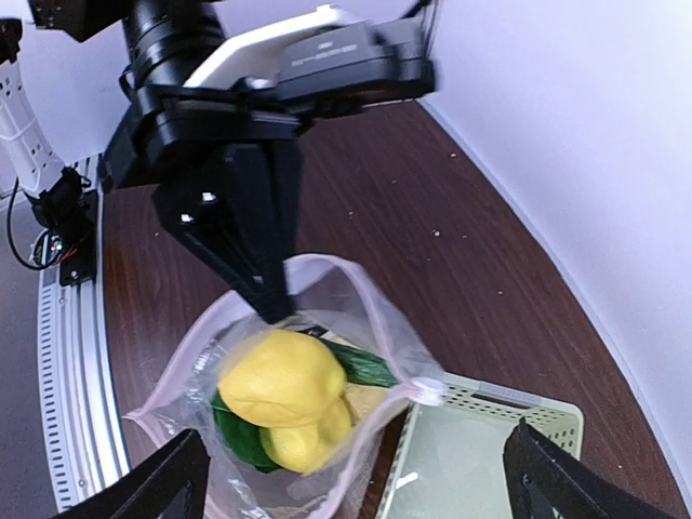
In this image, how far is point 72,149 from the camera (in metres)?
0.585

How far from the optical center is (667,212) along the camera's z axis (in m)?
0.368

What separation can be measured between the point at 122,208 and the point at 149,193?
0.056m

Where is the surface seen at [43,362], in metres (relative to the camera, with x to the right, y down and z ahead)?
(-0.445, 0.153, 0.385)

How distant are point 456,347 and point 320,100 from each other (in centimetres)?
42.3

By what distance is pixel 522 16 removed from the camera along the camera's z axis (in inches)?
18.99

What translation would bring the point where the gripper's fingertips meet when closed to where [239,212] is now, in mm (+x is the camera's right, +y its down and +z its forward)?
(-46, -72, 50)

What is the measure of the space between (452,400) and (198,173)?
37.9cm

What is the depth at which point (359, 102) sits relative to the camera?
127mm

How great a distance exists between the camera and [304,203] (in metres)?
0.588

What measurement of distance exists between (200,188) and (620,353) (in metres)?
0.650

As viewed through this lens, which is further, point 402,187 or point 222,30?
point 402,187

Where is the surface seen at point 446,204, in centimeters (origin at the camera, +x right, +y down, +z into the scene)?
(16.3, -9.0, 61.8)

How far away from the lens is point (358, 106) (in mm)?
133

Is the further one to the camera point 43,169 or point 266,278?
point 43,169

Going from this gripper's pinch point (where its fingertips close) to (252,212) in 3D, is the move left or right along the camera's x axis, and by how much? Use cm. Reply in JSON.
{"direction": "left", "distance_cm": 4.1}

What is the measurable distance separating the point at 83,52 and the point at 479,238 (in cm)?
75.9

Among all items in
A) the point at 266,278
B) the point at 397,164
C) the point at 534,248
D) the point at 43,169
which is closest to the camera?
the point at 266,278

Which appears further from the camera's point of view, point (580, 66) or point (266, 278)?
point (580, 66)

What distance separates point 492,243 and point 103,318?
0.616m

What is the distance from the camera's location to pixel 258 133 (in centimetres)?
14.5

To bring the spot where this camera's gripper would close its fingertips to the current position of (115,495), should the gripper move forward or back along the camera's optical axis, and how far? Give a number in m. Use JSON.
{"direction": "back", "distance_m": 0.038}

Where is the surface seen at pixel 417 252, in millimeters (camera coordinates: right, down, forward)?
(101, -7, 555)

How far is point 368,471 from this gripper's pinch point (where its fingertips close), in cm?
34.4

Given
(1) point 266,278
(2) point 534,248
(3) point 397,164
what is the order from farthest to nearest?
(3) point 397,164 → (2) point 534,248 → (1) point 266,278

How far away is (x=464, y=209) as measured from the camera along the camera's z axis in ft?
2.019

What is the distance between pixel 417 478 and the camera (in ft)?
1.216
